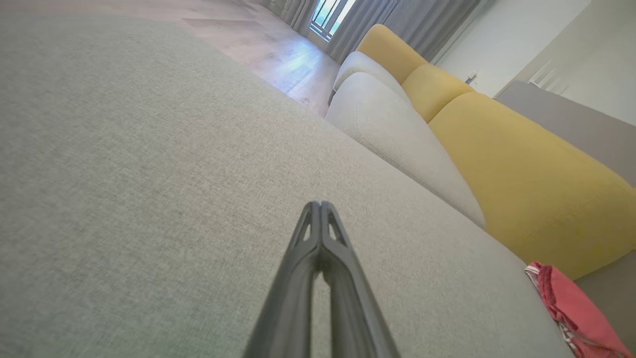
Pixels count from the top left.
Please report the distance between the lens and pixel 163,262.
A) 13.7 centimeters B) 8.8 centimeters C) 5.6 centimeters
A
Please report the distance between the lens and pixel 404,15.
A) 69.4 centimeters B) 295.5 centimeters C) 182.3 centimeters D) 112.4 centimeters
B
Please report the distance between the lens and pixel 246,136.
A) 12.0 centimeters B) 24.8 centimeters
B
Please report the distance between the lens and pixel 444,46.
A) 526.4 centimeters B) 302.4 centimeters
B
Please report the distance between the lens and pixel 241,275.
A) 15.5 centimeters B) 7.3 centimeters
A
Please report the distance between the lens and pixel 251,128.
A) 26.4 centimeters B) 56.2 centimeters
A
